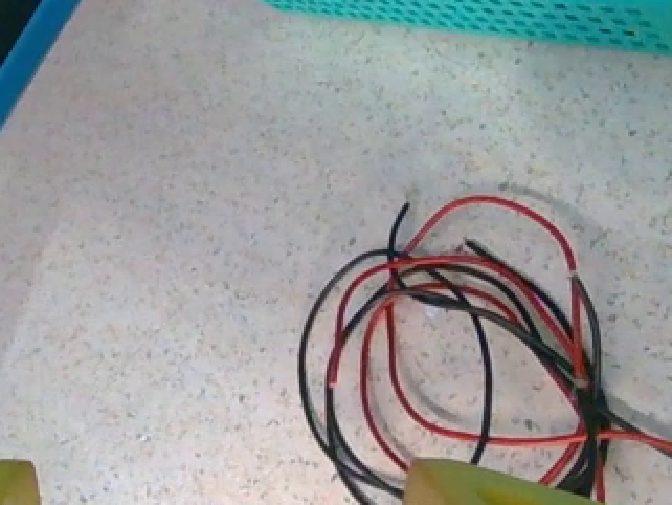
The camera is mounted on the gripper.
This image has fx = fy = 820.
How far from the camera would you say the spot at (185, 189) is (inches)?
21

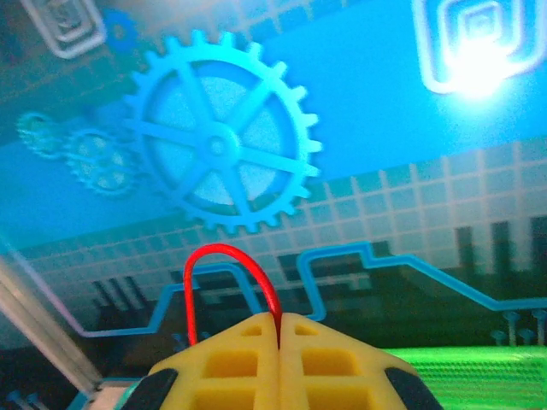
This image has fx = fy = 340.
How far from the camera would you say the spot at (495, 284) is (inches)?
19

